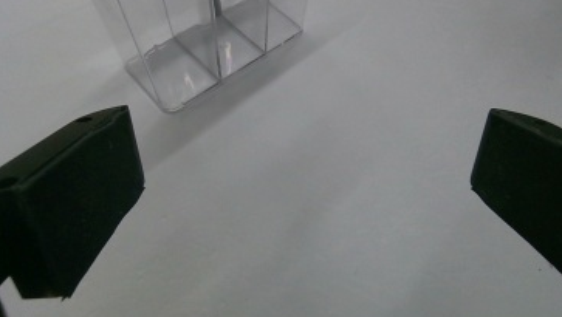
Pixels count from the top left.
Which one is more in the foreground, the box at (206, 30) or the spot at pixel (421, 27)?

That would be the box at (206, 30).

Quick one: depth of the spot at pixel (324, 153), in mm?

Depth: 214 millimetres.

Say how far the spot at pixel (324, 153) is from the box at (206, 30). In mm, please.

Approximately 101 millimetres.

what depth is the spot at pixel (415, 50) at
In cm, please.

Around 26.3 centimetres.

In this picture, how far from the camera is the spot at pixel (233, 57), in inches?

Maybe 8.8 inches.

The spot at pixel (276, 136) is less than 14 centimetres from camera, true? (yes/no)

No

